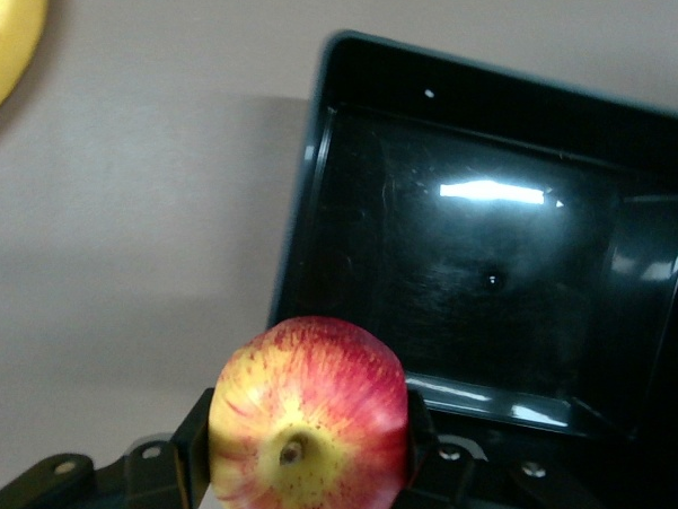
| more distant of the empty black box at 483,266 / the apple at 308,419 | empty black box |
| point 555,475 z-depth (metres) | 0.101 |
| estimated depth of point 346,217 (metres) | 0.333 |
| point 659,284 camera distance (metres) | 0.347 |
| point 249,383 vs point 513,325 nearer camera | point 249,383 |
